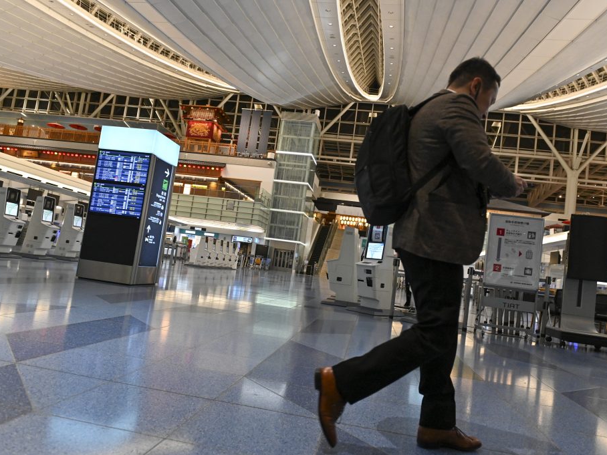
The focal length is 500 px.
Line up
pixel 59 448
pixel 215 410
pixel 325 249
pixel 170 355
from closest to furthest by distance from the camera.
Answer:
pixel 59 448
pixel 215 410
pixel 170 355
pixel 325 249

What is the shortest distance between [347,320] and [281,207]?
87.4 feet

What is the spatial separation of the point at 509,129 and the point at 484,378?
125 ft

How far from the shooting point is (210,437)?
1594mm

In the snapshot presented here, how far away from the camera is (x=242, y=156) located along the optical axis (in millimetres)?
34250

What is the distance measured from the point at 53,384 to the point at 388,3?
19132mm

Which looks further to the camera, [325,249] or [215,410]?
[325,249]

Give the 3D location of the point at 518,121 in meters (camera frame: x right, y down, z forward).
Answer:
(15.80, -7.82, 37.38)

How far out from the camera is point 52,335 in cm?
282

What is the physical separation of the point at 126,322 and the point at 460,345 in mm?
3316

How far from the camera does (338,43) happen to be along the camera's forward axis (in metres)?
23.4

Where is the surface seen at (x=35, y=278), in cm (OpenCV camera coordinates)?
(-329, 63, 616)

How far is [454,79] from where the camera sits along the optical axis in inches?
78.4

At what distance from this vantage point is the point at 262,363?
289 cm

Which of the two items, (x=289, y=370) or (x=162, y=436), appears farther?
(x=289, y=370)

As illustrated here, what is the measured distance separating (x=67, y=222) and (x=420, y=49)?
15.7 m

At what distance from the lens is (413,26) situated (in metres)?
19.0

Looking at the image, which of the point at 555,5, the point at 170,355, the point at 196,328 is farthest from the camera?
the point at 555,5

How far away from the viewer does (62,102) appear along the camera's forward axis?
42.3 meters

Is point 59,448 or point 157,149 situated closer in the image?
point 59,448

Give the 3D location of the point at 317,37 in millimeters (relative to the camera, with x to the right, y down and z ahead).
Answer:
(633, -8409, 22373)

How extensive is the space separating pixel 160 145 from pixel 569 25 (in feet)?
48.9

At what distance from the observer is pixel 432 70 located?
77.2 feet
